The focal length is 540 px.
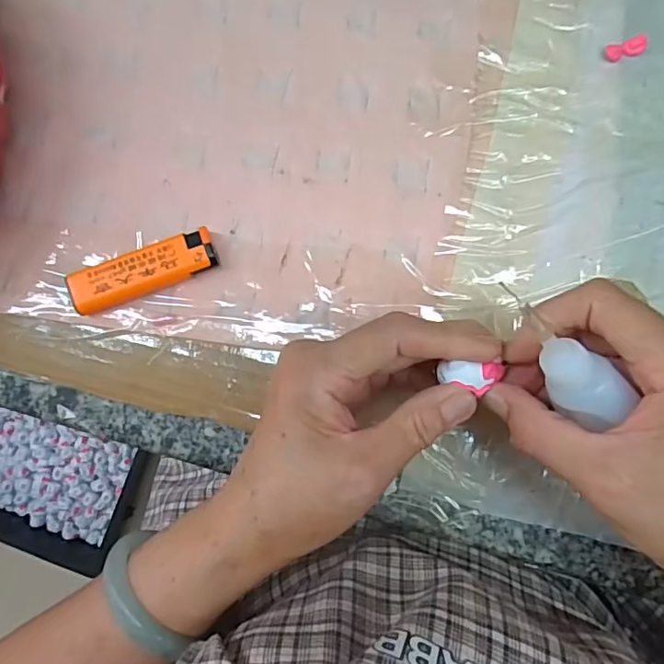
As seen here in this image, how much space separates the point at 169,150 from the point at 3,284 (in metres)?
0.122

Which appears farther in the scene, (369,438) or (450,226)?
(450,226)

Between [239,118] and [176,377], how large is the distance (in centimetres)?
15.4

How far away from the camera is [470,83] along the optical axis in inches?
12.17

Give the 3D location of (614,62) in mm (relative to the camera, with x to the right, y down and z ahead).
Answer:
(163, -155, 308)

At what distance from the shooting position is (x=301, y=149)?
1.016 ft

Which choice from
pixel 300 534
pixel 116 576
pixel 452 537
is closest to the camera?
pixel 300 534

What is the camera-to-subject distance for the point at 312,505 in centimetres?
20.6

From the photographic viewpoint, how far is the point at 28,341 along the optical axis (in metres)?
0.302

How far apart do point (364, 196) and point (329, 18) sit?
110 millimetres

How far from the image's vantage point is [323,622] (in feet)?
0.718

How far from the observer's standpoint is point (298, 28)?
318 millimetres

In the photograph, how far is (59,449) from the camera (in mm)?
976

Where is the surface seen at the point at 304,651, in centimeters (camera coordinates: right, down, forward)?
(-1.0, 12.1, 20.3)

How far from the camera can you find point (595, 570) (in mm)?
290

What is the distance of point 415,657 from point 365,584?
54 mm

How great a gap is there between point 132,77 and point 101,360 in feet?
0.552

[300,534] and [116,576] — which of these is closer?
[300,534]

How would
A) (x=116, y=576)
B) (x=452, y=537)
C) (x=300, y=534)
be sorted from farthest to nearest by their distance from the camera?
(x=452, y=537), (x=116, y=576), (x=300, y=534)

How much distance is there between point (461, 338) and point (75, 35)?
11.64 inches

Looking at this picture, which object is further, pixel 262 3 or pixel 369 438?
pixel 262 3

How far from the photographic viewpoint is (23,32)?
0.324m

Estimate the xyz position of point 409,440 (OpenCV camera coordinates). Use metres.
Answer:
(0.031, 0.044, 0.214)
